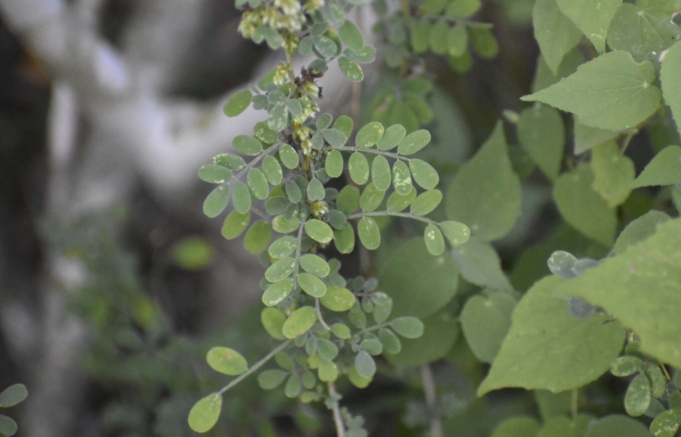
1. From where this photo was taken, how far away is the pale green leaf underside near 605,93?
25 centimetres
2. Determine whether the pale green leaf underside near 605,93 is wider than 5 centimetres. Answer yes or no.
No
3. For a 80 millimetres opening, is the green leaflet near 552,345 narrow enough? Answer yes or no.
Yes
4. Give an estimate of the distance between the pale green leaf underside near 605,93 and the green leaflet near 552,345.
9 centimetres
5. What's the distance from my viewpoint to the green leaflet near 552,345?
26 centimetres
